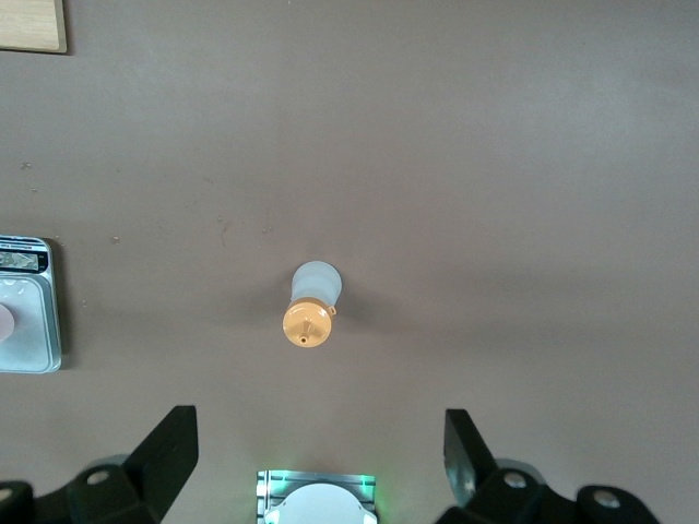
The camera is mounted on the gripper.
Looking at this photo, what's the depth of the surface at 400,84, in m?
0.549 m
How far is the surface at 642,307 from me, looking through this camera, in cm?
63.1 cm
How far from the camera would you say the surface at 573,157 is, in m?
0.575 m
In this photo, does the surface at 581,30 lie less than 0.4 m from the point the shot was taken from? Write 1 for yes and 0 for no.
0
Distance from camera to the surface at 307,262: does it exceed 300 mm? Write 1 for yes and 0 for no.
1
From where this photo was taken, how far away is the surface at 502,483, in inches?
4.1 in
